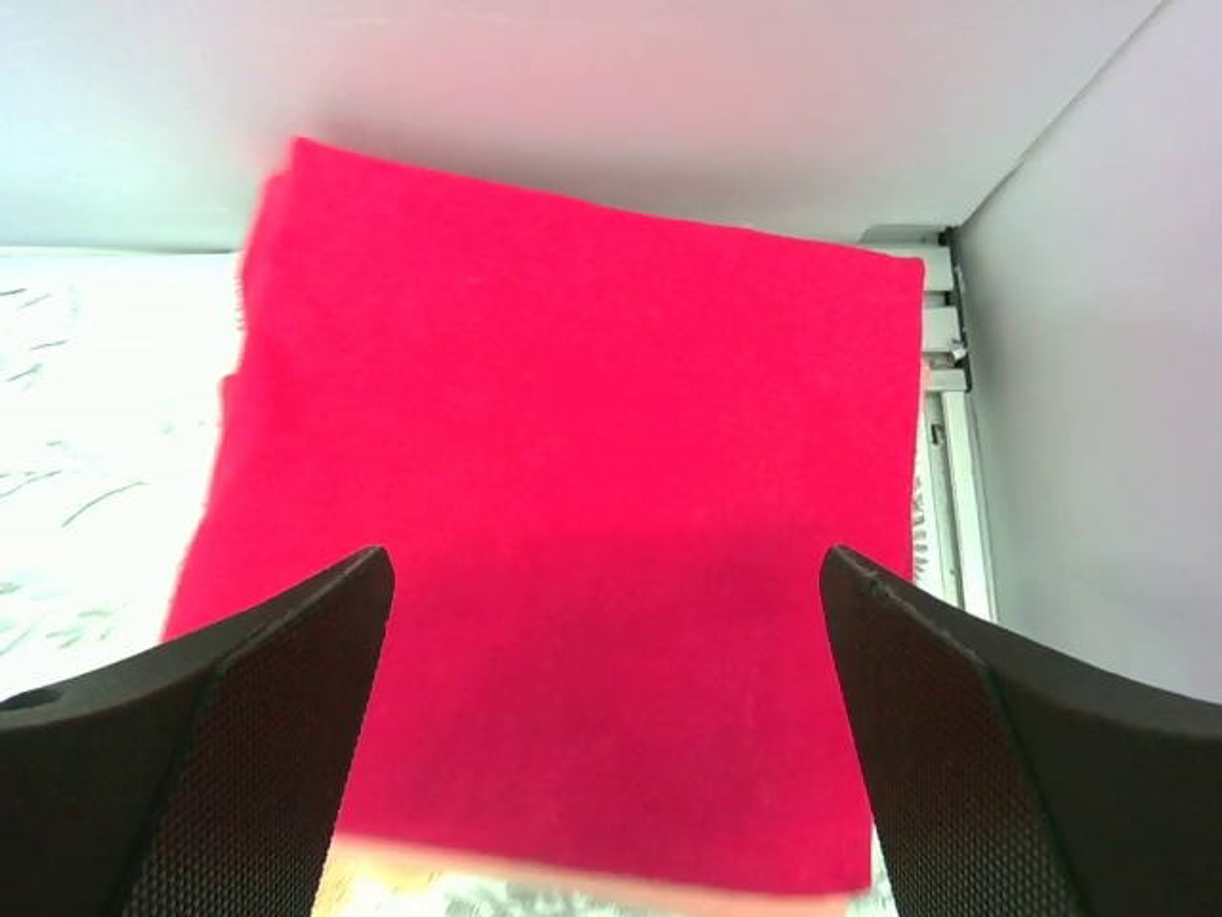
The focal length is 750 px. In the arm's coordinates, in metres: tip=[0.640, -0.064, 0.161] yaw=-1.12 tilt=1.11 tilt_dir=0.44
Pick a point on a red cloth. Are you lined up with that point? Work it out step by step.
Red cloth: pixel (608, 425)
Spot straight below the gripper: (602, 597)
Offset right in the image ≈ 0.001 m
Offset up in the image ≈ 0.059 m
Image right, in the arm's axes = (cos(yaw), sin(yaw)) = (cos(-1.12), sin(-1.12)) = (0.436, -0.900)
Image up, in the arm's axes = (-sin(yaw), cos(yaw)) = (0.900, 0.436)
Move = offset right × image right + offset up × image up = 0.001 × (0.436, -0.900) + 0.059 × (0.900, 0.436) = (0.054, 0.025) m
New position = tip + move = (0.640, -0.064) + (0.054, 0.025) = (0.694, -0.039) m
Length of the move = √(0.054² + 0.025²) = 0.060 m
Lined up (within 0.02 m)? 0.060 ≥ 0.02, so no
